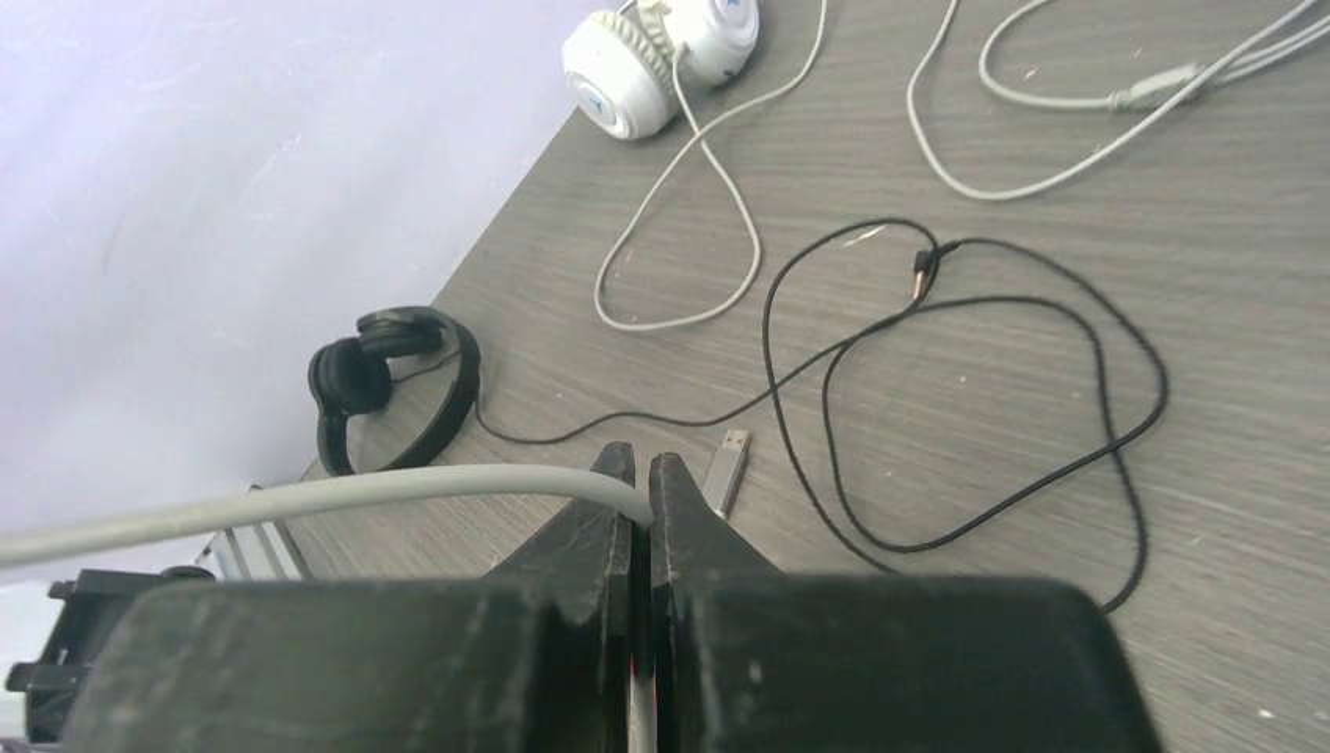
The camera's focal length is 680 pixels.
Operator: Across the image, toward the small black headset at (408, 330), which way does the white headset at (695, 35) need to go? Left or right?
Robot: Left.
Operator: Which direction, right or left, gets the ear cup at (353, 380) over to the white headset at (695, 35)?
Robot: Right.
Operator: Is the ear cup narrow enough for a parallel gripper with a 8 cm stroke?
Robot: Yes.
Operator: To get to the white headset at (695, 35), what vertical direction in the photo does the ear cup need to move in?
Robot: Up.
